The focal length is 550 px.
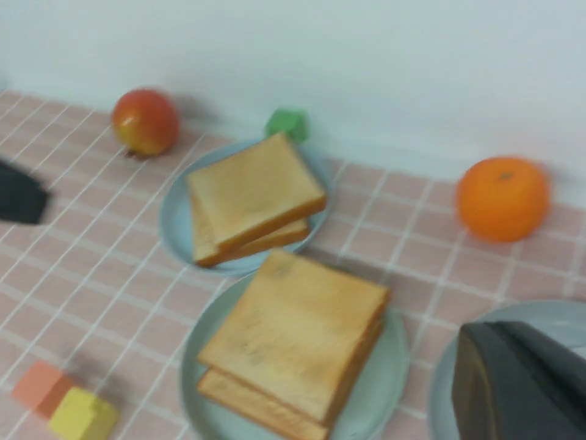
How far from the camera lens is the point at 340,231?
0.55 metres

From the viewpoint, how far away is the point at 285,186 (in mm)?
551

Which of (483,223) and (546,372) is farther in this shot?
(483,223)

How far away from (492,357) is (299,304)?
0.36 metres

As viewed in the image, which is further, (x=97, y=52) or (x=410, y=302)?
(x=97, y=52)

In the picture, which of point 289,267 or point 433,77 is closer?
point 289,267

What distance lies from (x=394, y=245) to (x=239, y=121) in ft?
0.91

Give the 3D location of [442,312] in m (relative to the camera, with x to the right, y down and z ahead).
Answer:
(0.127, 0.078, 0.473)

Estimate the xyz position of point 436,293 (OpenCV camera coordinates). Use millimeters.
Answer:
(125, 64, 487)

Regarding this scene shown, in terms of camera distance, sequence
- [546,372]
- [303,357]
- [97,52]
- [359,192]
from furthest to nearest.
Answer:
[97,52]
[359,192]
[303,357]
[546,372]

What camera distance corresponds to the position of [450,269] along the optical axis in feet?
1.64

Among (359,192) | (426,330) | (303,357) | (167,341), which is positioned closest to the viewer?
(303,357)

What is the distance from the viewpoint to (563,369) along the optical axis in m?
0.09

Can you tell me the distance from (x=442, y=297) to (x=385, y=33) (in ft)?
0.78

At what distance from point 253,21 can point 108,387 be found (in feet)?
1.24

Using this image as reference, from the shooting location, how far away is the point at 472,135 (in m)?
0.55

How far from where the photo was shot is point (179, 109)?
73.4 centimetres

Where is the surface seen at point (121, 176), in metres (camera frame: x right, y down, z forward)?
(-0.212, -0.054, 0.681)

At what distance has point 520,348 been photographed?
96 mm

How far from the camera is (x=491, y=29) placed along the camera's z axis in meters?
0.46

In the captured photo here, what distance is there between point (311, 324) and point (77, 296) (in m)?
0.27

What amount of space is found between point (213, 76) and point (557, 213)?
39.6 centimetres

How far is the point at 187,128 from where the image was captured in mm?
719
